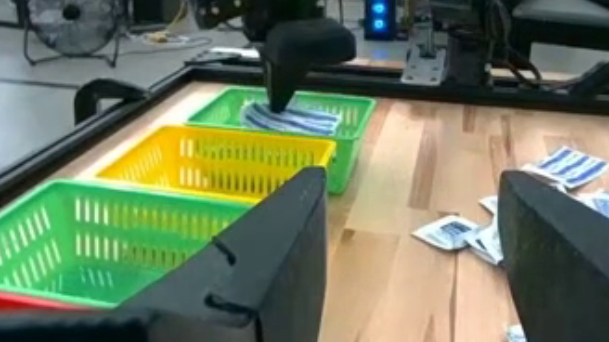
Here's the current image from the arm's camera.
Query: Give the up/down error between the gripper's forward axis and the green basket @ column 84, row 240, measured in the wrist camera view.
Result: down 179 millimetres
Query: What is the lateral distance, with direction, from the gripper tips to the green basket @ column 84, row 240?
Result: left 200 millimetres
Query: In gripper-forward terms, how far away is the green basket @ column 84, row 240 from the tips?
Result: roughly 248 millimetres
